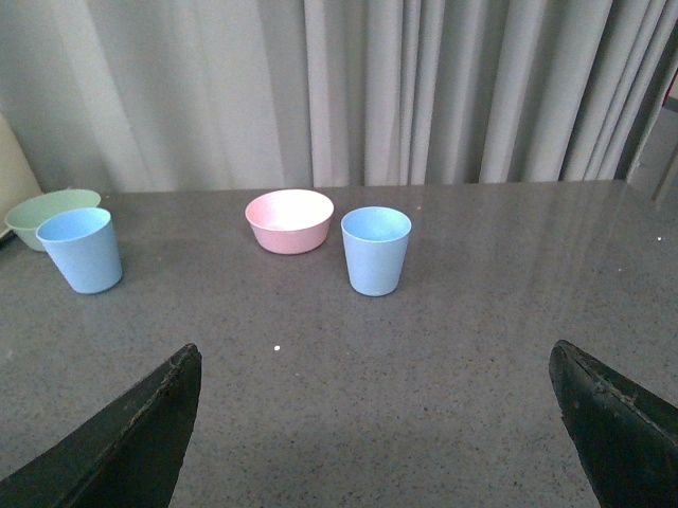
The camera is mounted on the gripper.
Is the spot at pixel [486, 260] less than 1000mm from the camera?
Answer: Yes.
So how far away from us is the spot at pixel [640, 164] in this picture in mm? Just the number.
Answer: 718
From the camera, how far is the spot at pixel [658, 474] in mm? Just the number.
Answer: 70
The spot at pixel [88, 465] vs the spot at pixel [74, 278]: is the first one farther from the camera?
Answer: No.
